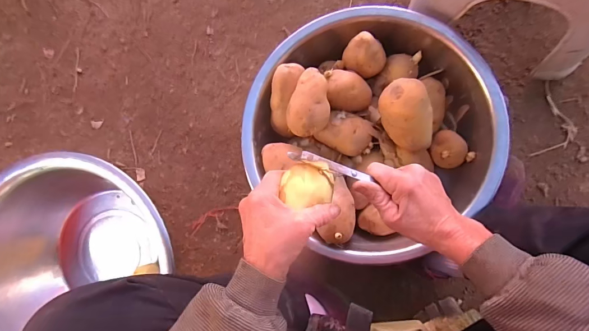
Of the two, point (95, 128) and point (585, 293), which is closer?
point (585, 293)

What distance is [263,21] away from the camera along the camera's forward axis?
0.660 meters

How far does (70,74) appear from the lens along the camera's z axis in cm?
73.9

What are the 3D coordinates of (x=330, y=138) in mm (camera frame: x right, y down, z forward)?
(59, -45, 534)

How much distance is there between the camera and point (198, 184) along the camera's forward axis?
679 mm

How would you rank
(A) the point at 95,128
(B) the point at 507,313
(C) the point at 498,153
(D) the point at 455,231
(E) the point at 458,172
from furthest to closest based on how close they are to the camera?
(A) the point at 95,128 → (E) the point at 458,172 → (C) the point at 498,153 → (D) the point at 455,231 → (B) the point at 507,313

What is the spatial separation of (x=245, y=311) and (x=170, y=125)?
50.6cm

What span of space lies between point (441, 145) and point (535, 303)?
0.973ft

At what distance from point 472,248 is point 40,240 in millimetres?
807

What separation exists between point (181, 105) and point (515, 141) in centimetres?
65.0

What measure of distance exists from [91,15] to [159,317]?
2.352ft

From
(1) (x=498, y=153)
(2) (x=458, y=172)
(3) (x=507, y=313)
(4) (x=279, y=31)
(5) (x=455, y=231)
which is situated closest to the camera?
(3) (x=507, y=313)

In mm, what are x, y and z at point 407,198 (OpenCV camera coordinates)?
(119, 35, 340)

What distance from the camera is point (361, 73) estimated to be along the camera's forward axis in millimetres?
520

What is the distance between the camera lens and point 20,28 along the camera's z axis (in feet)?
2.515

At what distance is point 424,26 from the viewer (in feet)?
1.589

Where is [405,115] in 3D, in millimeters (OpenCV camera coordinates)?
(164, -74, 476)

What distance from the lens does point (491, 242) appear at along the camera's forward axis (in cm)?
31.6

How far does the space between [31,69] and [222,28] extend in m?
0.471

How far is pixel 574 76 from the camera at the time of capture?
1.835ft

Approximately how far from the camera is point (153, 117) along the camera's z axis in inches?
27.60

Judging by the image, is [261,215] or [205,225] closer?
[261,215]

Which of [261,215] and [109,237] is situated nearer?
[261,215]
